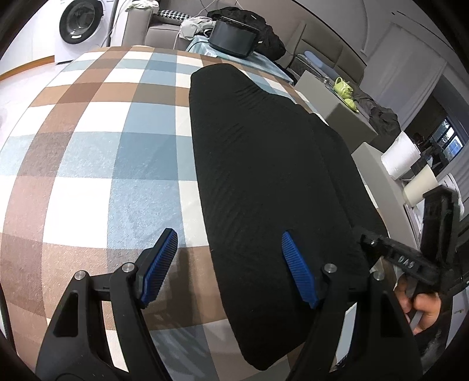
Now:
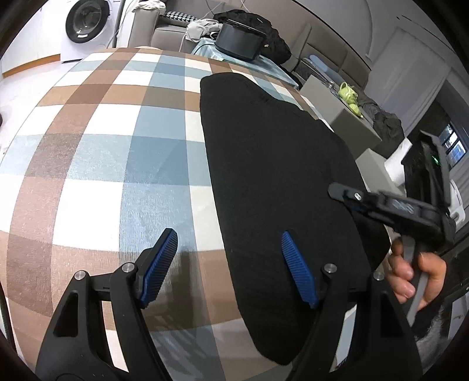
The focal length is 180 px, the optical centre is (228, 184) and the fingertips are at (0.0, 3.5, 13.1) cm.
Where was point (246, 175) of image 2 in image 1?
[236, 168]
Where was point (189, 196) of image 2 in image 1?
[178, 191]
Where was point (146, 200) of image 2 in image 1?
[134, 196]
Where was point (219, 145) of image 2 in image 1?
[209, 139]
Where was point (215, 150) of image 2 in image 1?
[204, 144]
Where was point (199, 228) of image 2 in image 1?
[188, 224]
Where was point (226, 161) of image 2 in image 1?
[216, 155]
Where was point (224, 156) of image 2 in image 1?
[213, 150]
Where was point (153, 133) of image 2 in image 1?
[142, 129]
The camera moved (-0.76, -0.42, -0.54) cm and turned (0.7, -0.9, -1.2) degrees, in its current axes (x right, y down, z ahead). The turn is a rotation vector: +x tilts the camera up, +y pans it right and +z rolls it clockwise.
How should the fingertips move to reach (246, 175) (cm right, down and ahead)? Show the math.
Match in image 1: (236, 168)
Lens distortion: small
Without the rotation = (236, 168) rotated by (-0.7, 0.9, 1.2) degrees = (239, 170)
Parallax in x = 239 − 246 = -7 px, too small to triangulate
Depth ≈ 21.1 cm
Right of the camera = (x − centre x) × depth ÷ focal length = (246 − 228) × 21.1 ÷ 180 = 2.1 cm
Down from the camera = (y − centre y) × depth ÷ focal length = (175 − 184) × 21.1 ÷ 180 = -1.1 cm
Offset = (right, down, depth) − fingertips = (2.1, -1.1, 21.1) − (0.0, 3.5, 13.1) = (2.1, -4.6, 8.0) cm
Between the fingers? no
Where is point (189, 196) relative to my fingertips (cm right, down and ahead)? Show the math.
Match in image 1: (178, 191)
Lens distortion: small
Without the rotation = (178, 191) rotated by (-0.7, 0.9, 1.2) degrees = (181, 192)
Parallax in x = 181 − 189 = -8 px, too small to triangulate
Depth ≈ 18.3 cm
Right of the camera ≈ -4.1 cm
Down from the camera ≈ 1.3 cm
Offset = (right, down, depth) − fingertips = (-4.1, 1.3, 18.3) − (0.0, 3.5, 13.1) = (-4.1, -2.2, 5.2) cm
Between the fingers? no
